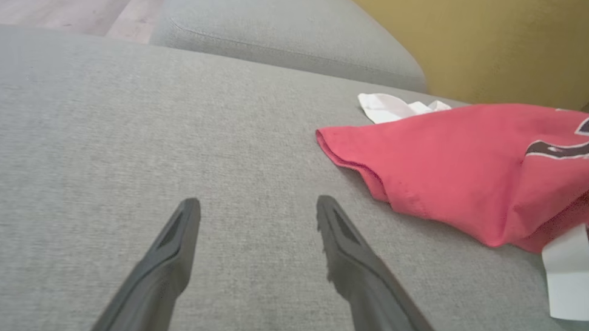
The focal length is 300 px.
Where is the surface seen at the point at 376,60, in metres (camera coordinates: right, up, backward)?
(0.157, 0.204, -0.603)

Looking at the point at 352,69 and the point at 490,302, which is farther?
the point at 352,69

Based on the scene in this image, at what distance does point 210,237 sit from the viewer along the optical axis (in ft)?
0.50

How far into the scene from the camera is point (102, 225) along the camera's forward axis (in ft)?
0.45

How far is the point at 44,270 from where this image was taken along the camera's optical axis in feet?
0.38

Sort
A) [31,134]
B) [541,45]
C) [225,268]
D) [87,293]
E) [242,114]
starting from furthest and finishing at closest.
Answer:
[541,45] → [242,114] → [31,134] → [225,268] → [87,293]

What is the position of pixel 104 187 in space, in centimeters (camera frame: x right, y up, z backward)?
(-10.5, -1.2, -15.3)

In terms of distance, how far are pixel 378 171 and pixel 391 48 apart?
539 millimetres

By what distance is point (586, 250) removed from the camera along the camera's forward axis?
18.9 centimetres

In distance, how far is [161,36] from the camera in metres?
0.49

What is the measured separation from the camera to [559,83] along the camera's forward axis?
2.030ft

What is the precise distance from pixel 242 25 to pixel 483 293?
505mm

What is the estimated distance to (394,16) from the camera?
863 mm

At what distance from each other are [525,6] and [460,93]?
0.564 ft

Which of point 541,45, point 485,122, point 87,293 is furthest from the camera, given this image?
point 541,45

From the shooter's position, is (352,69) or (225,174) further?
(352,69)

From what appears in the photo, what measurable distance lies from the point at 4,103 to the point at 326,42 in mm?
504

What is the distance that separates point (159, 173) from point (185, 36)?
392 mm

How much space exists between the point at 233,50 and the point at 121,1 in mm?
1315

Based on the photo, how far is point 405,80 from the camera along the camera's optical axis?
0.63 m

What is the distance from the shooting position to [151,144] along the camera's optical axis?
18.7 cm

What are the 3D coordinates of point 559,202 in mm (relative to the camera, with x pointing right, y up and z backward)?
(167, -23, -199)

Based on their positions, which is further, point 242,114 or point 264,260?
point 242,114
